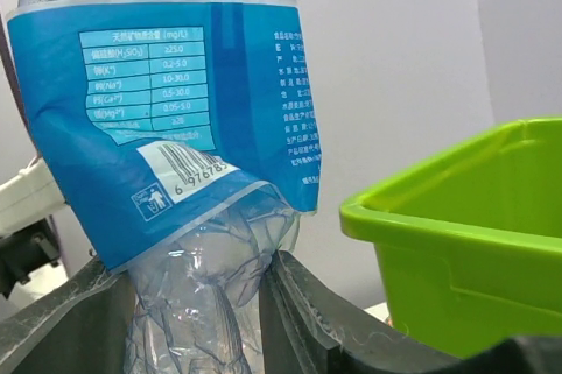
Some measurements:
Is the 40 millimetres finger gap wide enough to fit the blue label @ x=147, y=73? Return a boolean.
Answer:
False
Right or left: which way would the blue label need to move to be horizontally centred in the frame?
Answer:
Right.
